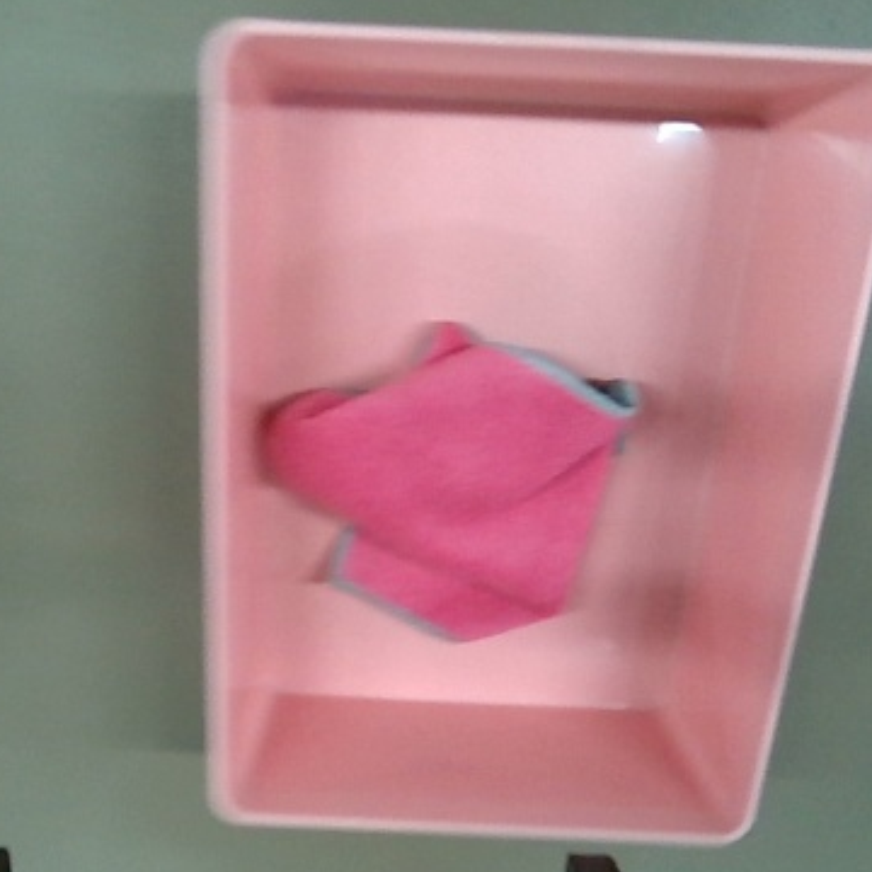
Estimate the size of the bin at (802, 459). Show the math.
True size ≈ 32.5 cm
Opposite edges: (517, 837), (560, 36)
Apparent size = √((560 - 517)² + (837 - 36)²) = 802 px
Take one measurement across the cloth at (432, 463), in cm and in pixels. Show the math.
True size ≈ 14.4 cm
Opposite edges: (383, 606), (476, 338)
Apparent size = √((476 - 383)² + (606 - 338)²) = 284 px
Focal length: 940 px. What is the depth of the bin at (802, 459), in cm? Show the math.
Depth = focal length · true size / apparent size = 940 · 32.5 / 802 = 38.1 cm
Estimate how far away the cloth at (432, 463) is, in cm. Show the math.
Depth = focal length · true size / apparent size = 940 · 14.4 / 284 = 47.7 cm
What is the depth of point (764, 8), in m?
0.395
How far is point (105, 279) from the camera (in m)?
0.440
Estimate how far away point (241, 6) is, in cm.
39.9
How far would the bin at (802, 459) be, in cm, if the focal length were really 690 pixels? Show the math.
Depth = focal length · true size / apparent size = 690 · 32.5 / 802 = 28.0 cm
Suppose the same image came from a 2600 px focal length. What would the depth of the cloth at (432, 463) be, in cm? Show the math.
Depth = focal length · true size / apparent size = 2600 · 14.4 / 284 = 131.8 cm
